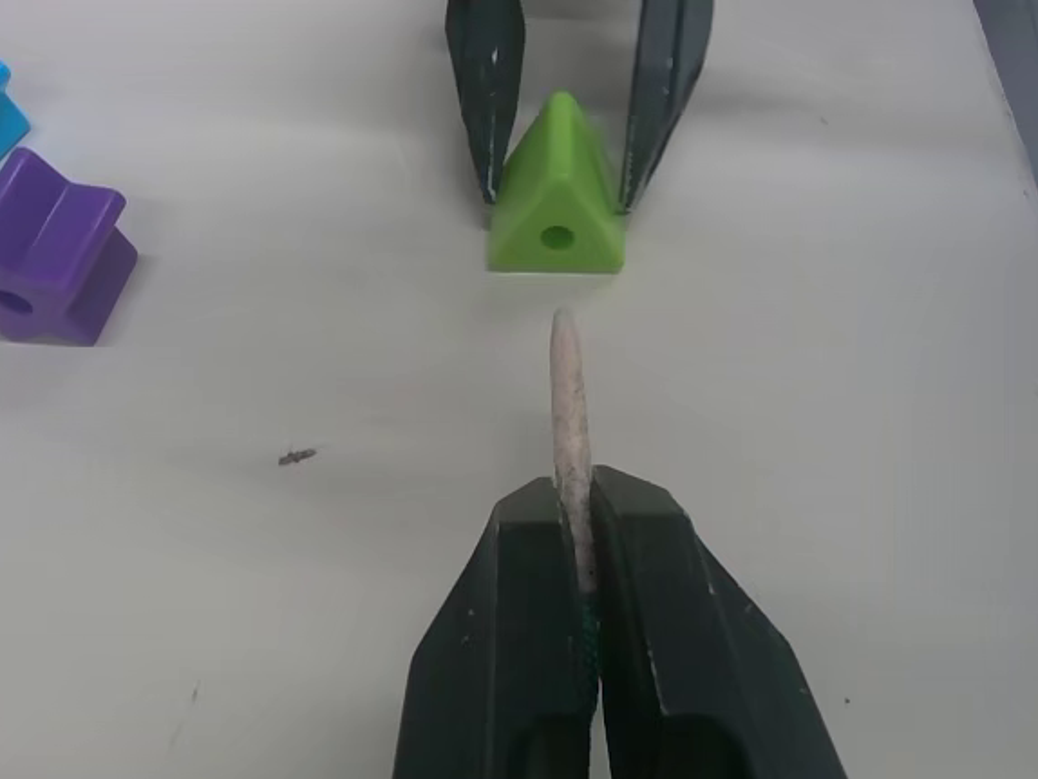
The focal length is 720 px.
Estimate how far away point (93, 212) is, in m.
0.15
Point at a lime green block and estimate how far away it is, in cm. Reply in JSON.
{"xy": [559, 190], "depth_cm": 14.5}
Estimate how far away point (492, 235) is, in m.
0.16
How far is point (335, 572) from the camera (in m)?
0.12
